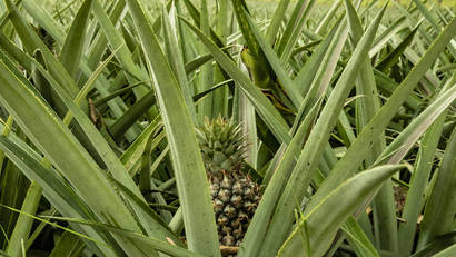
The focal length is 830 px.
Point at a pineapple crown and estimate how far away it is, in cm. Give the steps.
Pixel: (220, 145)
Edge pixels: (214, 119), (228, 170)
Span in pixels = sqrt((228 - 214)^2 + (170 - 119)^2) = 53 px
True span ≈ 9.1 cm
Depth = focal length * true span / span in pixels = 830 * 9.1 / 53 = 142.5 cm
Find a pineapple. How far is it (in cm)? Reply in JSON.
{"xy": [228, 180], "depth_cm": 141.3}
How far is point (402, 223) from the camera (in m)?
1.511
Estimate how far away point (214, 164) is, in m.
1.433
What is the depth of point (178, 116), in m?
1.159
